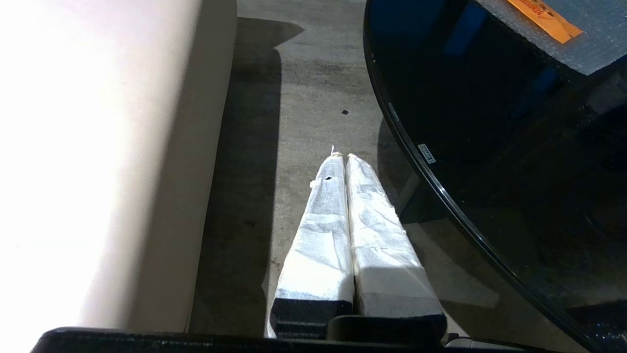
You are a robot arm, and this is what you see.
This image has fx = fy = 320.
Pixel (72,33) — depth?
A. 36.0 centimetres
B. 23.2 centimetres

A. 36.0 centimetres

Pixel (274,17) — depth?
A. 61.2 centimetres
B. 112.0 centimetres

B. 112.0 centimetres

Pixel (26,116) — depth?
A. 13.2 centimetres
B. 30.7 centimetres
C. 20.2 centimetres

B. 30.7 centimetres

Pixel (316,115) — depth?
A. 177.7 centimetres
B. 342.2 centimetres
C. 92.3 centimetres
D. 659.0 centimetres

C. 92.3 centimetres

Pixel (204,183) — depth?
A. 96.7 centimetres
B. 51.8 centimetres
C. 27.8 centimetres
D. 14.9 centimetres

B. 51.8 centimetres

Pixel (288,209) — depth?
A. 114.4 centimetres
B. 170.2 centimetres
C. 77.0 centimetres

C. 77.0 centimetres

